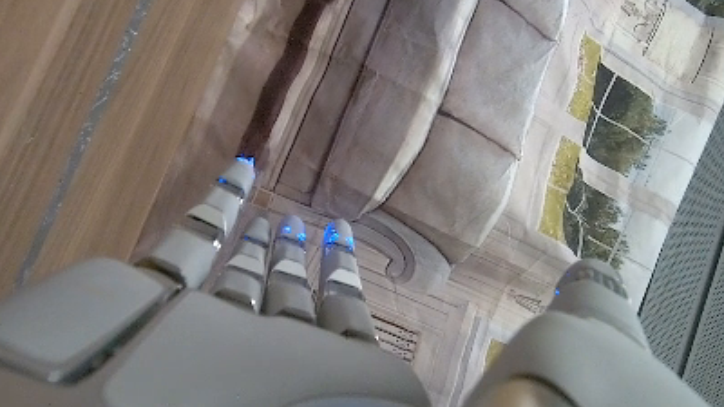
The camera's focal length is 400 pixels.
Operator: does the point at column 484, row 4 sit further than 11 inches away from the lens
Robot: Yes.
Operator: Measure the point at column 169, row 131 to the point at column 20, row 64, straight line.
Robot: 11.1 inches.
Operator: Estimate, in the real 3D scene, the distance from the point at column 58, row 89 to the point at column 163, row 183.
Robot: 12.2 inches.
Operator: How far does the camera sit from the point at column 20, row 64?
Robot: 8.1 inches.
Operator: How far does the camera sit from the point at column 169, row 131?
Robot: 19.0 inches.
